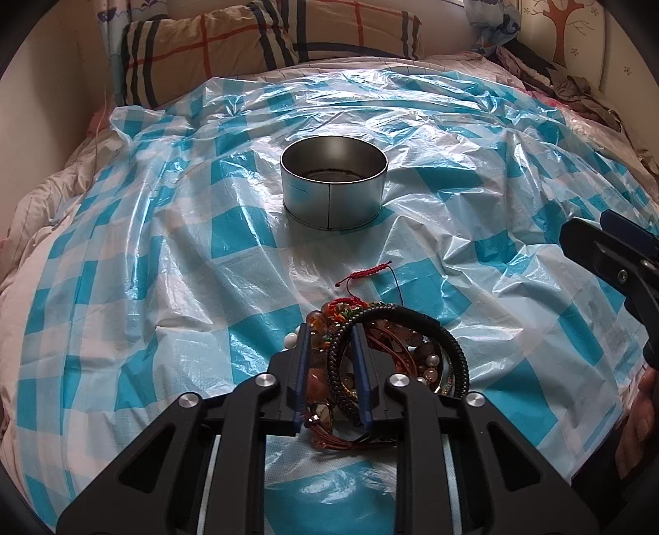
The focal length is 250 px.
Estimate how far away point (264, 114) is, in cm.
40.5
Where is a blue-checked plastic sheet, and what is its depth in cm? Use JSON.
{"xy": [173, 255], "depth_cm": 19.6}
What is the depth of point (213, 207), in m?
0.230
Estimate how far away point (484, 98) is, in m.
0.459
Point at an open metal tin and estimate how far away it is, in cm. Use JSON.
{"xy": [334, 187], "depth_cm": 18.9}
